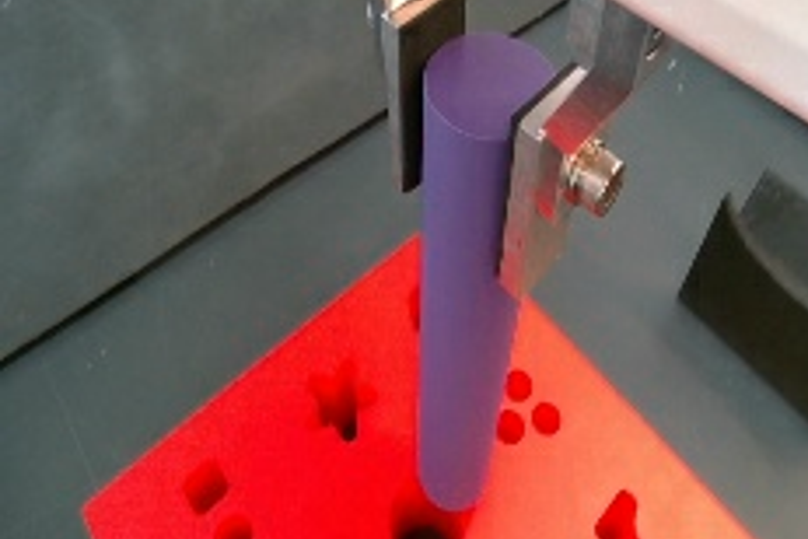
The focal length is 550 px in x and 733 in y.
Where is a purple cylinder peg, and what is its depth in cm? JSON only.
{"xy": [473, 92], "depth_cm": 13.0}
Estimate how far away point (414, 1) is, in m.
0.133
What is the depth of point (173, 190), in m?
0.375
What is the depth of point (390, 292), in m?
0.313
